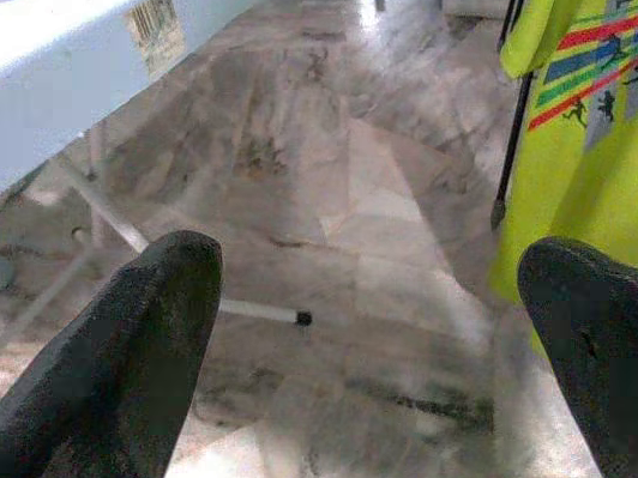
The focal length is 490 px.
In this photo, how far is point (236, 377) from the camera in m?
0.861

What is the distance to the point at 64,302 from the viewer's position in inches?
36.88

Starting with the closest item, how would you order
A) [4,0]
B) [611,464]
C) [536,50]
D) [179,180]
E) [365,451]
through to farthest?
[611,464], [4,0], [536,50], [365,451], [179,180]

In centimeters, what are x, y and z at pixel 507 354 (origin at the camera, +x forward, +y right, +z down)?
(85.8, 33.8, 20.6)

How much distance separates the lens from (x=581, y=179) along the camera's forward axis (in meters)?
0.571

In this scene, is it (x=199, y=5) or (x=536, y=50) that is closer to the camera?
(x=199, y=5)

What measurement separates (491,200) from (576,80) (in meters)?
0.581

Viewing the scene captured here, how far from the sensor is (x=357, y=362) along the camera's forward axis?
86.6 centimetres

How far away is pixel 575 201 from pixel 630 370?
23.54 inches

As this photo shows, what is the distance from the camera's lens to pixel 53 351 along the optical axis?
0.063 meters

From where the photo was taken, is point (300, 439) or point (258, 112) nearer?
point (300, 439)

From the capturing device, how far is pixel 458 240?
1021 millimetres

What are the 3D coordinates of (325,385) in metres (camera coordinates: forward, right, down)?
(0.844, 0.011, 0.252)

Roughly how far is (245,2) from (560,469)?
2.582 feet

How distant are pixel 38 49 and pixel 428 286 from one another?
836 mm

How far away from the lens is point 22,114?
20.2 centimetres

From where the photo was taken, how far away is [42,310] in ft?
3.019

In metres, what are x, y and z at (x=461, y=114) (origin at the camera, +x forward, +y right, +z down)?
(1.313, 0.392, -0.345)

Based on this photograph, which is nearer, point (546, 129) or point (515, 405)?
point (546, 129)

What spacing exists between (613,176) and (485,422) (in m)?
0.463

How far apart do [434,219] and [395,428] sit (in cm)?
45.9

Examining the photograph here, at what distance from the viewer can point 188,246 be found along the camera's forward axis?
0.298ft

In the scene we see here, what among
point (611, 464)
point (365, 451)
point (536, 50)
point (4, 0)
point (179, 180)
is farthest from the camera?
point (179, 180)
